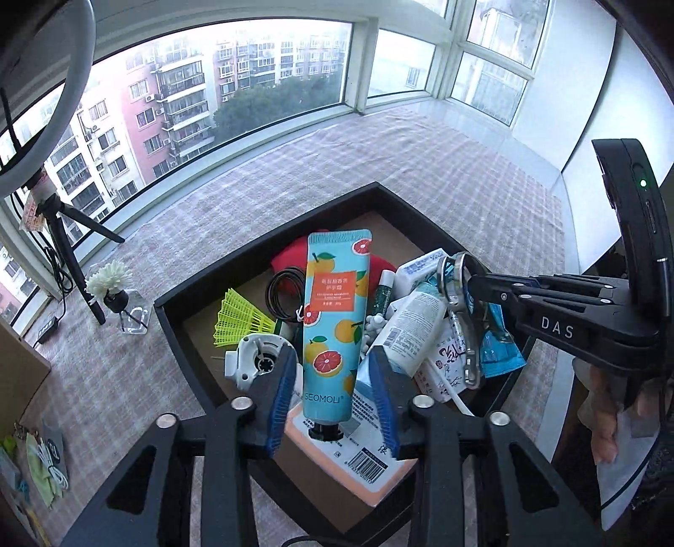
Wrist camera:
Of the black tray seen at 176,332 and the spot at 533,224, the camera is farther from the spot at 533,224.
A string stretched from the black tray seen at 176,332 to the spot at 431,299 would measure 260 millimetres.
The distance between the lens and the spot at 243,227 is 361 millimetres.
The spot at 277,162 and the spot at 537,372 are 582 millimetres apart.
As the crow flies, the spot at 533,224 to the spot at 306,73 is 663 millimetres.
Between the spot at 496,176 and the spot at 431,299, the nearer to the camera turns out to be the spot at 431,299.
